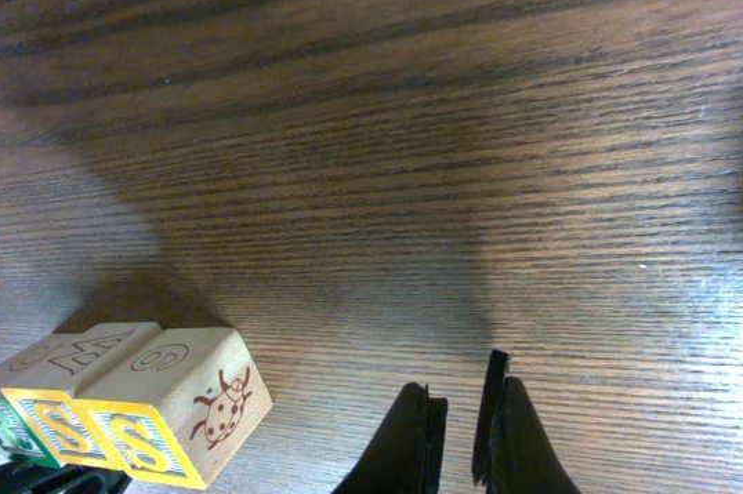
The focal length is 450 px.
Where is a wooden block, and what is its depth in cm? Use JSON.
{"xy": [177, 406], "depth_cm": 11.2}
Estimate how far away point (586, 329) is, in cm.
9.7
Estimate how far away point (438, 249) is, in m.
0.099
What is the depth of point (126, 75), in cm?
10.3
